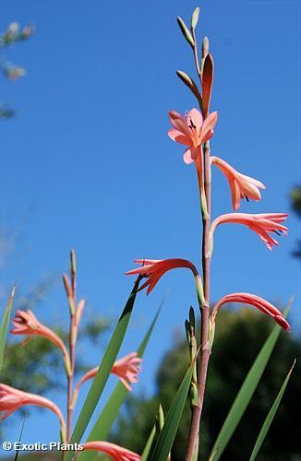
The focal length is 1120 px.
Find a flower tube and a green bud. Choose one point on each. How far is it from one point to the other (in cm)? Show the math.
Flower tube: at (254, 303), depth ~ 68.0 cm
Green bud: at (186, 31), depth ~ 71.3 cm
Gap in the image plane ~ 17.7 cm
Depth gap = 71.3 - 68.0 = 3.3 cm
Straight-line distance = sqrt(gap in the image plane**2 + depth gap**2) = sqrt(17.7**2 + 3.3**2) = 18.0 cm
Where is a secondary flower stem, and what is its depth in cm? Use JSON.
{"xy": [72, 346], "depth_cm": 97.1}
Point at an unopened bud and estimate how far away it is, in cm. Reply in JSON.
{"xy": [189, 84], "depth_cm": 69.1}
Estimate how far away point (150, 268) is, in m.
0.69
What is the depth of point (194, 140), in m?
0.70
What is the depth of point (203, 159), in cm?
68.6
